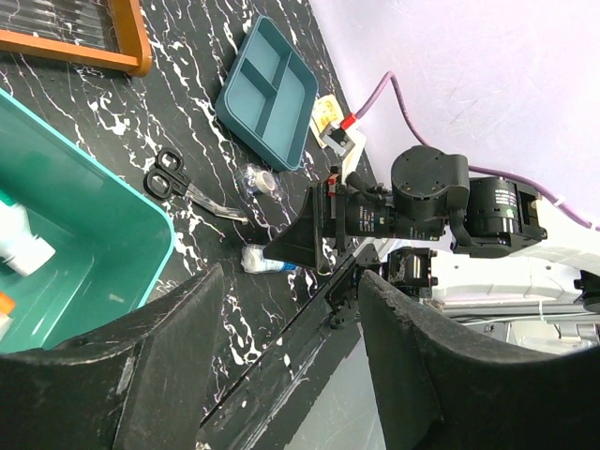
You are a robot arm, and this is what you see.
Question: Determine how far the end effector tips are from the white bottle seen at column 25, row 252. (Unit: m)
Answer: 0.224m

